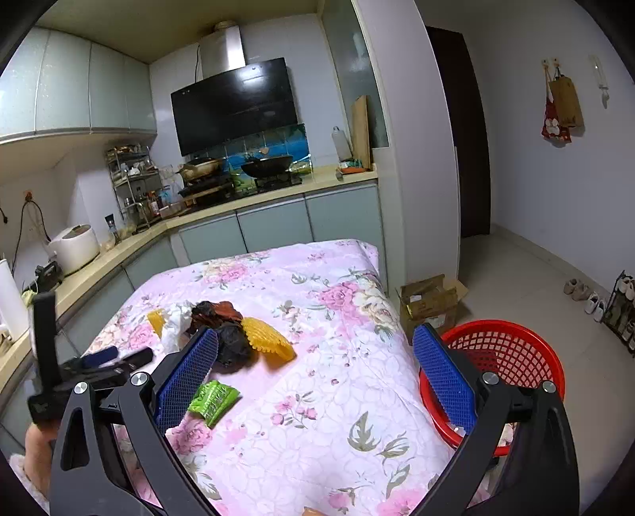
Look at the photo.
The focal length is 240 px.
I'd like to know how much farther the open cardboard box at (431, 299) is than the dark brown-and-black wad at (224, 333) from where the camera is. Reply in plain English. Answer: It's 0.719 m deeper.
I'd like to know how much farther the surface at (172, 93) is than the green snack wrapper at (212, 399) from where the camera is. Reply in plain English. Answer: It's 0.983 m deeper.
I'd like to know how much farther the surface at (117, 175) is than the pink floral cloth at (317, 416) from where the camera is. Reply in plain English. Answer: It's 0.889 m deeper.
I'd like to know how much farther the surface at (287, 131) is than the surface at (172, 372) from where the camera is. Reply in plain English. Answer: It's 1.464 m deeper.
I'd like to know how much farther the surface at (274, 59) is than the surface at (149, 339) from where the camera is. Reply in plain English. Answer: It's 0.825 m deeper.
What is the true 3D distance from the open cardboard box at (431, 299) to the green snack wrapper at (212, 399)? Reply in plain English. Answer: Looks like 1.004 m.
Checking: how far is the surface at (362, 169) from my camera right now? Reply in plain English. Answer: I'd estimate 1.209 m.
